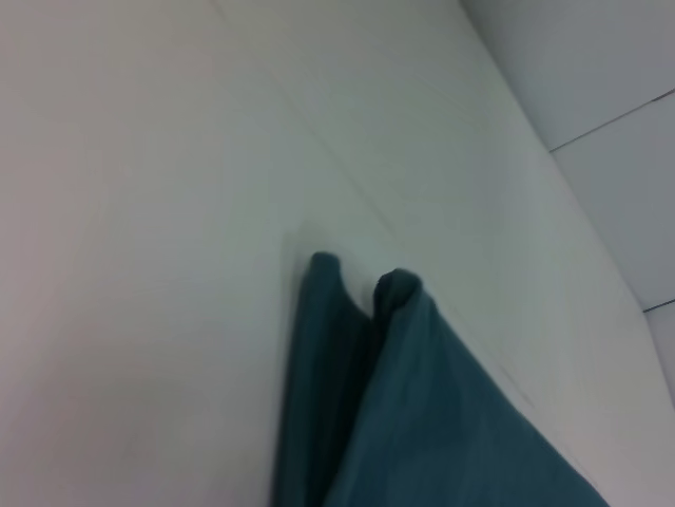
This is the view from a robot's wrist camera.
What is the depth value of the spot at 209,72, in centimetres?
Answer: 27.1
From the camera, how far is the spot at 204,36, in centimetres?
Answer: 27.9
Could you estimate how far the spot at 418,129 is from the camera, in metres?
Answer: 0.481
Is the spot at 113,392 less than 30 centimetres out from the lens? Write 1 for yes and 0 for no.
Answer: 1
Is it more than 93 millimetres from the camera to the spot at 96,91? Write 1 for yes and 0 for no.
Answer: 1
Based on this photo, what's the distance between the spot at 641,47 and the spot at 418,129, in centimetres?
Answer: 52.4
